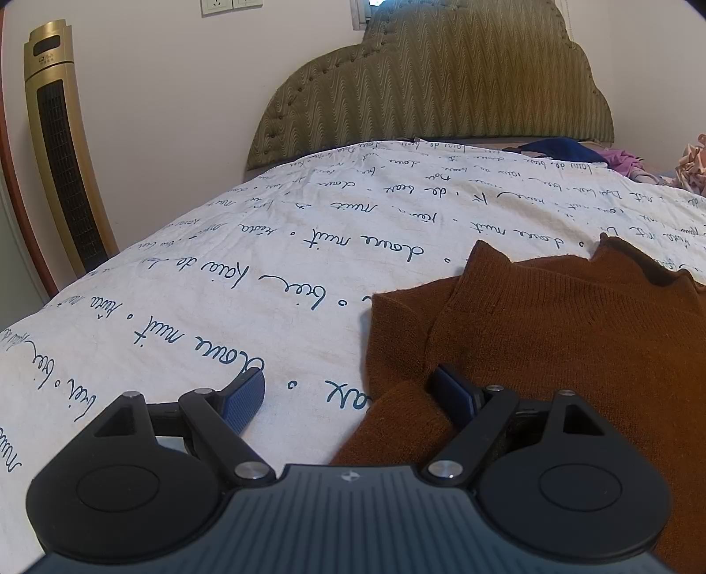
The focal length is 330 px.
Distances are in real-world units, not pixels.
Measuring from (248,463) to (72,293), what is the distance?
0.990 ft

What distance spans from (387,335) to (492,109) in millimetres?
1239

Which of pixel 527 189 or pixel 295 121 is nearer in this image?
pixel 527 189

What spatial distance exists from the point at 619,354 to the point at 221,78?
38.46 inches

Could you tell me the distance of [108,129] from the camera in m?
0.634

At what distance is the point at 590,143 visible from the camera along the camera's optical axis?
127.7cm

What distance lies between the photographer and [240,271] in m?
0.232

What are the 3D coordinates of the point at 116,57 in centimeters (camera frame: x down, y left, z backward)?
(-63.0, 62.7, -54.2)

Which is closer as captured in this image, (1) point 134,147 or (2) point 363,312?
(2) point 363,312

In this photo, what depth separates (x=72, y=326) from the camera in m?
0.179

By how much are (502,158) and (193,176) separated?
0.778m

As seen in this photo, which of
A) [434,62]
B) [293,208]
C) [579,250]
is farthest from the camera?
[434,62]

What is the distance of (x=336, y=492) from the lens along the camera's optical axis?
52 mm

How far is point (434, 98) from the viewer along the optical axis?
93.1 centimetres

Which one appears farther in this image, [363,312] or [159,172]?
[159,172]

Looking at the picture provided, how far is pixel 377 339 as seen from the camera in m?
0.169

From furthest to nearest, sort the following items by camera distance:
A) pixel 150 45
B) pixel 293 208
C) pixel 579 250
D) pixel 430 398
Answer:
1. pixel 150 45
2. pixel 293 208
3. pixel 579 250
4. pixel 430 398

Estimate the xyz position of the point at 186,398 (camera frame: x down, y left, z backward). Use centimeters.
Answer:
(3.4, 5.2, -9.2)

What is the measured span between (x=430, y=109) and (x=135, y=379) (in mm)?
1099

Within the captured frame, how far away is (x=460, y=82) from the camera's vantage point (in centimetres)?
93.3

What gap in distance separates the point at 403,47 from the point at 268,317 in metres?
1.010

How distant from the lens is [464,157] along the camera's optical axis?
0.477 m

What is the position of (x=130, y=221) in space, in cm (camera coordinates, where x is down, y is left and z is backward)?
(-20.5, 63.4, -79.0)
